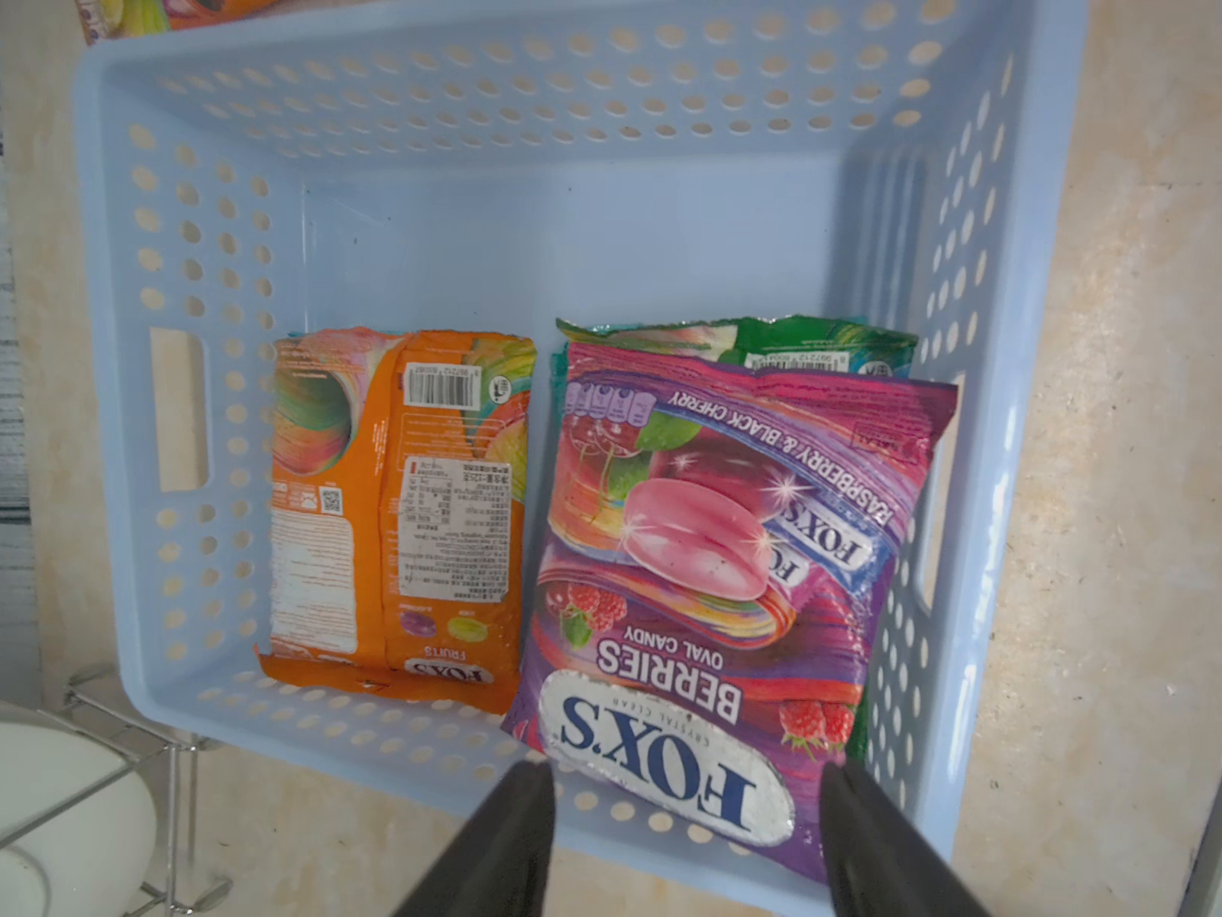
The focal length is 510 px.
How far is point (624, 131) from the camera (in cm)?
19.9
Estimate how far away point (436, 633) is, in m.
0.24
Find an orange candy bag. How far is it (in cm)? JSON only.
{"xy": [421, 479], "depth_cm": 22.8}
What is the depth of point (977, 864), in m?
0.22
